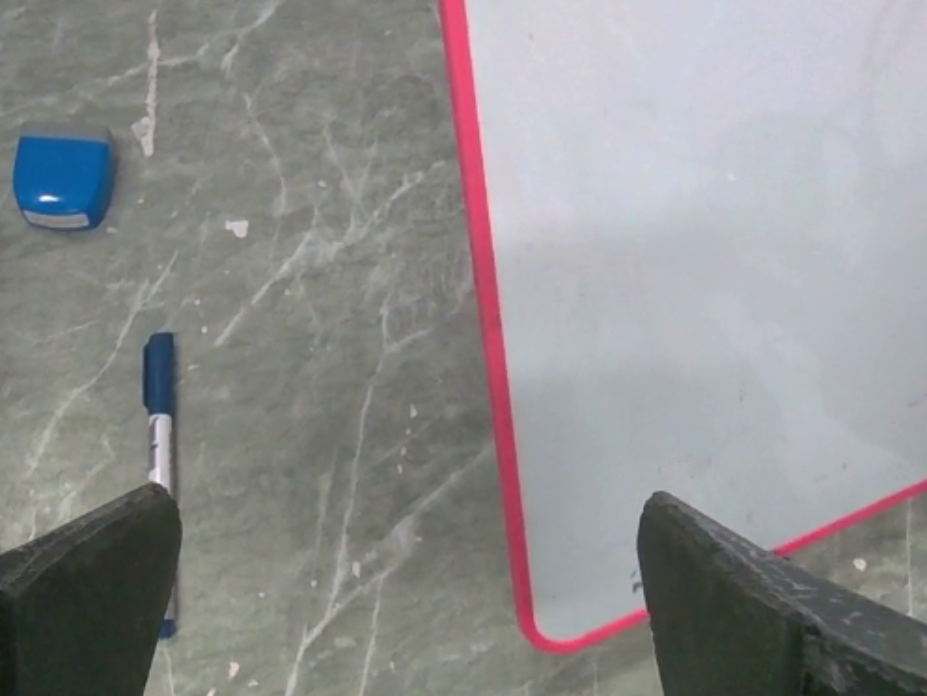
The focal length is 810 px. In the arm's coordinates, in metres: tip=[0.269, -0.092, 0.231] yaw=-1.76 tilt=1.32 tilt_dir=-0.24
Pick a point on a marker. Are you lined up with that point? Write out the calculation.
Marker: pixel (163, 344)
Where the gripper would land, going straight down: (332, 655)
Error right in the picture ≈ -0.090 m
Error up in the picture ≈ 0.139 m
Picture right, in the arm's axes = (cos(yaw), sin(yaw)) = (cos(-1.76), sin(-1.76)) = (-0.188, -0.982)
Picture up, in the arm's axes = (-sin(yaw), cos(yaw)) = (0.982, -0.188)
Move = error right × picture right + error up × picture up = -0.090 × (-0.188, -0.982) + 0.139 × (0.982, -0.188) = (0.153, 0.062) m
New position = tip + move = (0.269, -0.092) + (0.153, 0.062) = (0.422, -0.030) m
Length of the move = √(0.153² + 0.062²) = 0.165 m
Lined up (within 0.02 m)? 0.165 ≥ 0.02, so no
